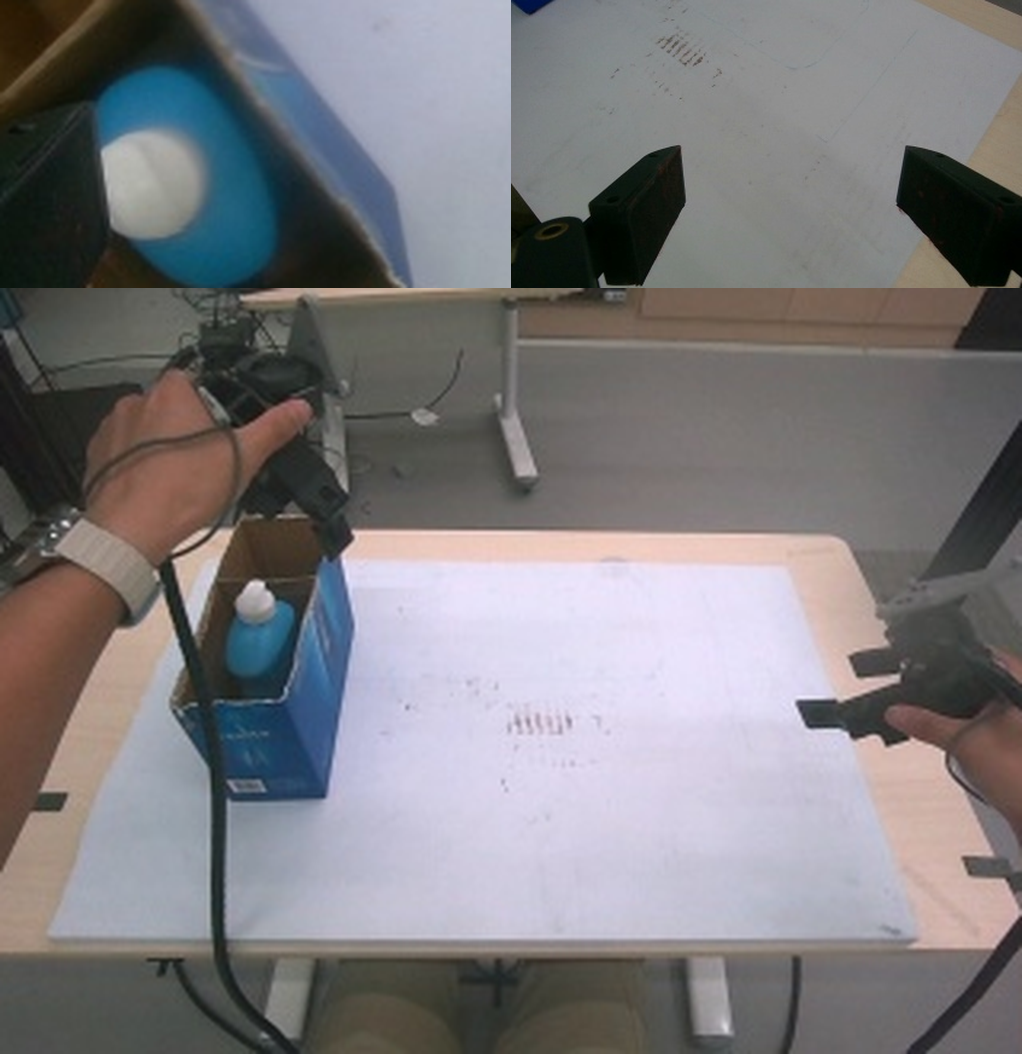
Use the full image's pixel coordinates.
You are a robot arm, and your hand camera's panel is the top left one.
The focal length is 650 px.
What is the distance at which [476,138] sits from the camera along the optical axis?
373 millimetres

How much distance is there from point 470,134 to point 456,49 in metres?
0.052

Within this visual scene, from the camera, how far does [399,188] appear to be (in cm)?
38.4

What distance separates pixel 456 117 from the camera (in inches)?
14.66

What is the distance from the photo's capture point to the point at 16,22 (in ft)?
1.160

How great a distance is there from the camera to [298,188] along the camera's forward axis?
1.191ft

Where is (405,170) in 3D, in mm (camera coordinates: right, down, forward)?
(90, 16, 382)

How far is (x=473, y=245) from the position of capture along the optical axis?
385 millimetres

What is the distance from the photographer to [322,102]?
1.201 feet

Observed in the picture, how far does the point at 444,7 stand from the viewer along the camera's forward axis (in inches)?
14.22

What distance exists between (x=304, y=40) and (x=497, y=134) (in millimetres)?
128

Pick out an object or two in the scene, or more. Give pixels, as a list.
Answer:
- bottle [206,200]

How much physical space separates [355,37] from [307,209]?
0.339ft

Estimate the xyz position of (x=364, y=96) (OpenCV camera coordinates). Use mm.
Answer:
(65, -28, 378)
